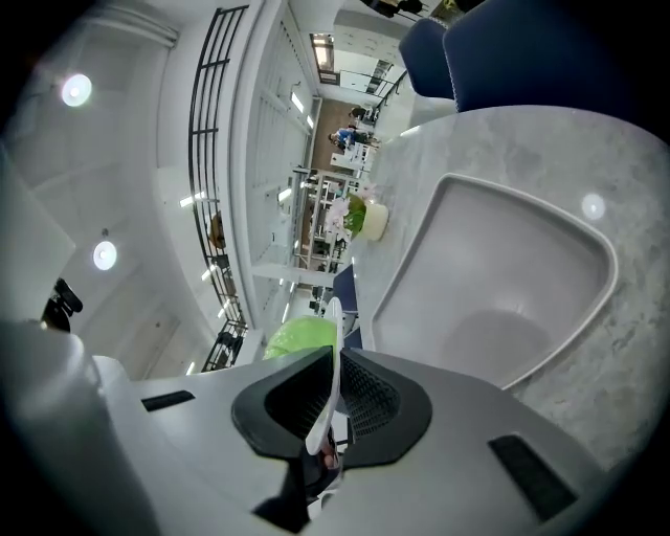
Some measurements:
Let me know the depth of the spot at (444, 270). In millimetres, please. The camera is 219 millimetres from the spot at (444, 270).
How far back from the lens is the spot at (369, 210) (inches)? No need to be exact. The camera is 20 inches from the spot at (369, 210).
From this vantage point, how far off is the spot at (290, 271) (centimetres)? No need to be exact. 338 centimetres from the camera.
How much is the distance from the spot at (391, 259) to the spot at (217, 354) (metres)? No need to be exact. 5.80 metres or so.
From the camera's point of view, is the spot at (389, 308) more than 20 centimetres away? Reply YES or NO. YES
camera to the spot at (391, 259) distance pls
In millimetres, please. Approximately 441 millimetres.
